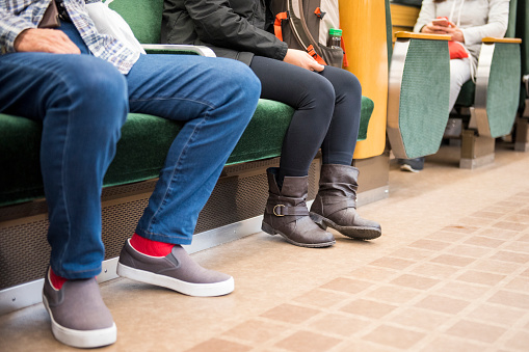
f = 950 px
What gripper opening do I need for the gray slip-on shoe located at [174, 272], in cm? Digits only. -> 9.5
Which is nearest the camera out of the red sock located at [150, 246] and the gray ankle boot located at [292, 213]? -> red sock
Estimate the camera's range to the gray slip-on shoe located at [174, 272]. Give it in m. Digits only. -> 2.094
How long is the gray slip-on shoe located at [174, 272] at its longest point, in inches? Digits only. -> 10.2
